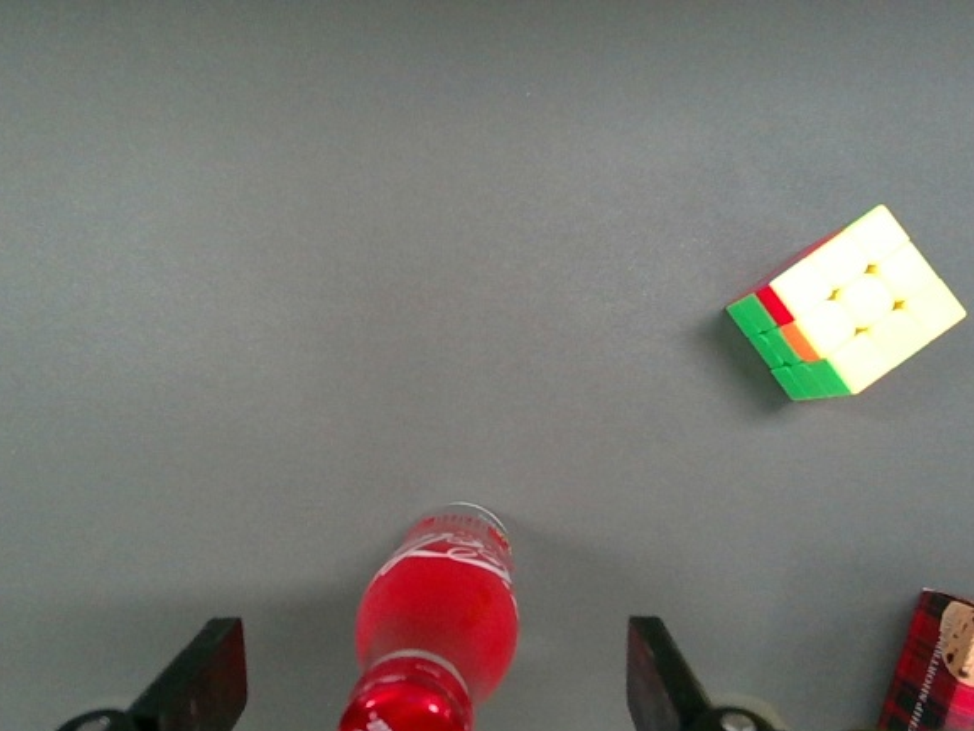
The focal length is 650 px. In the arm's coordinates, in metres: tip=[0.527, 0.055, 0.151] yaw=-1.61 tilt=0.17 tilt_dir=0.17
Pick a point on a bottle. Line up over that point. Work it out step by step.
Bottle: pixel (438, 615)
Where the gripper would land: (439, 602)
Error right in the image: about -0.001 m
Error up in the image: about -0.003 m
Image right, in the arm's axes = (cos(yaw), sin(yaw)) = (cos(-1.61), sin(-1.61)) = (-0.039, -0.999)
Image up, in the arm's axes = (-sin(yaw), cos(yaw)) = (0.999, -0.039)
Move = error right * image right + error up * image up = -0.001 * (-0.039, -0.999) + (-0.003) * (0.999, -0.039) = (-0.003, 0.001) m
Goal = tip + move = (0.527, 0.055) + (-0.003, 0.001) = (0.524, 0.056) m
Length of the move = sqrt((-0.003)^2 + 0.001^2) = 0.003 m
Lined up to begin with (within 0.02 m)? 0.003 < 0.02, so yes
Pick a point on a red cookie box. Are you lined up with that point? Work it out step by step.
Red cookie box: pixel (947, 676)
Where the gripper would land: (439, 602)
Error right in the image: about 0.206 m
Error up in the image: about -0.062 m
Image right, in the arm's axes = (cos(yaw), sin(yaw)) = (cos(-1.61), sin(-1.61)) = (-0.039, -0.999)
Image up, in the arm's axes = (-sin(yaw), cos(yaw)) = (0.999, -0.039)
Move = error right * image right + error up * image up = 0.206 * (-0.039, -0.999) + (-0.062) * (0.999, -0.039) = (-0.070, -0.203) m
Goal = tip + move = (0.527, 0.055) + (-0.070, -0.203) = (0.457, -0.148) m
Length of the move = sqrt((-0.070)^2 + (-0.203)^2) = 0.215 m
Lined up (within 0.02 m)? 0.215 >= 0.02, so no
